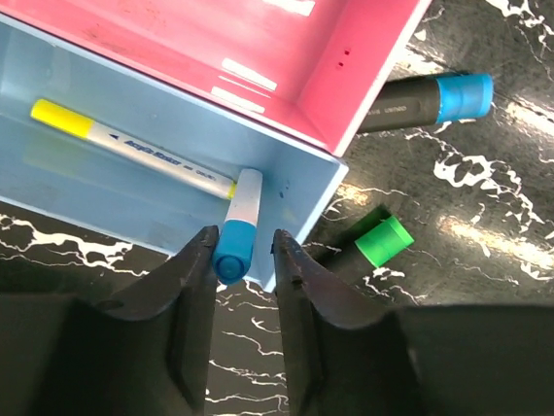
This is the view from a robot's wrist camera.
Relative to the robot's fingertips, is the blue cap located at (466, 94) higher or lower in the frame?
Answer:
higher
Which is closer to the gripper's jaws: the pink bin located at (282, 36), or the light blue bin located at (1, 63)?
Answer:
the pink bin
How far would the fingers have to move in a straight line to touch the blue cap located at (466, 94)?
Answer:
roughly 16.0 cm
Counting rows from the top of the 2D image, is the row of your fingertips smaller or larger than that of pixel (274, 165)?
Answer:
larger
